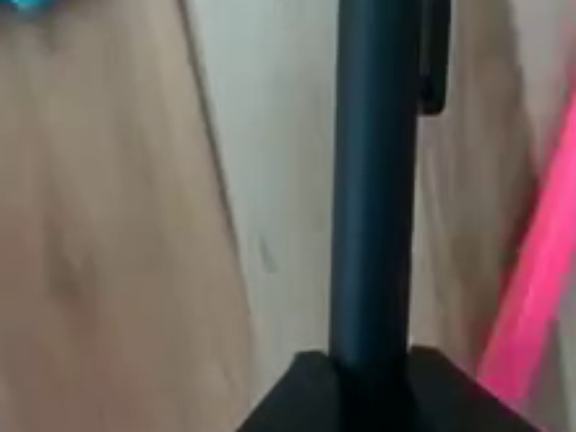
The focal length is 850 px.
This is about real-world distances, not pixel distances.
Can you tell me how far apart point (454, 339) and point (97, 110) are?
0.202 ft

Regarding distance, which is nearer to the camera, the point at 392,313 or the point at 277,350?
the point at 392,313

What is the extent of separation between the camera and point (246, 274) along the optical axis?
12.3 centimetres

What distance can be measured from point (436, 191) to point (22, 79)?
6.2 cm

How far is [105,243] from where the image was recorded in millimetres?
124

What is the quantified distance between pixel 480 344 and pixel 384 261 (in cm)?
3.5

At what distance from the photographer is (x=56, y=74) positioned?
0.122 m

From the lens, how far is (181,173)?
0.123 metres

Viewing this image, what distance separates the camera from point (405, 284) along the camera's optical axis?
9.7cm

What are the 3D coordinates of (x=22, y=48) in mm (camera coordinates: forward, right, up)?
(122, -38, 24)

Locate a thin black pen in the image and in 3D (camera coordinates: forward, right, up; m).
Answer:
(374, 63), at (0.094, 0.010, 0.017)

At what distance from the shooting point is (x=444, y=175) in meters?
0.122

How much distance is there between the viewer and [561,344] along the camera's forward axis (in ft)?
0.404

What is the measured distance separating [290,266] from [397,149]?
3.4cm

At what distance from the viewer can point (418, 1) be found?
95 millimetres

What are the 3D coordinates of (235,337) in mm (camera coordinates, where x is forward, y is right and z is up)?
(124, -8, -18)

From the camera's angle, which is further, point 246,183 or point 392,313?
point 246,183
